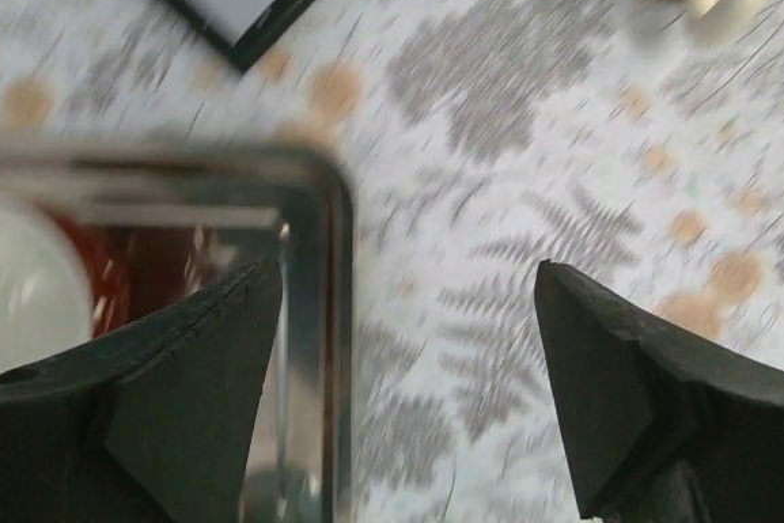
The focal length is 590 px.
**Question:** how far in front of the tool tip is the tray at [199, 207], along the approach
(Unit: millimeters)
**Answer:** 130 mm.

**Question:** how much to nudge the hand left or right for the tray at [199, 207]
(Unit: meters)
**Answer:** 0.122 m to the left.

